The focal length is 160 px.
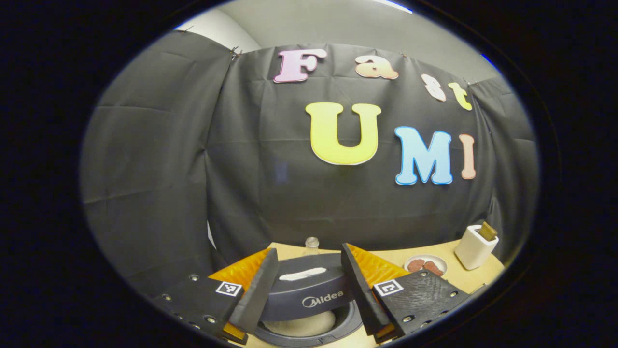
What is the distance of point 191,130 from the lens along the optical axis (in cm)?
59.0

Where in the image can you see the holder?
[476,246]

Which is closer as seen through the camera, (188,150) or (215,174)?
(188,150)

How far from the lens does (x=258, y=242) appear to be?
29.36 inches

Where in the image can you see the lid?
[309, 289]

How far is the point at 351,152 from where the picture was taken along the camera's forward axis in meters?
0.633

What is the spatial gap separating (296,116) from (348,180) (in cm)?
40.2

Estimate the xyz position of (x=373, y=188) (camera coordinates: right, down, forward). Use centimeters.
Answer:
(27.7, 6.7, 61.9)

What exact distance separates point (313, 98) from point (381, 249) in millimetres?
899

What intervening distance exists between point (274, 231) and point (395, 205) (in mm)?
583

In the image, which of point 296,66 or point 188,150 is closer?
point 188,150

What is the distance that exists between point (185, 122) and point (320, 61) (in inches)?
32.25

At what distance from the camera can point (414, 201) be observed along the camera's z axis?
23.28 inches

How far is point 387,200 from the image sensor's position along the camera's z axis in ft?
2.001

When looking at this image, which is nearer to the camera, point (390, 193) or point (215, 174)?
point (390, 193)

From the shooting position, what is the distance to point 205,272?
56.3cm

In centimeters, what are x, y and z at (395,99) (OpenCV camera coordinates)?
(43.5, -42.6, 60.3)

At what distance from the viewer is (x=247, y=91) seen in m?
0.707

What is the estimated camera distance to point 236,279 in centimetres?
8.2
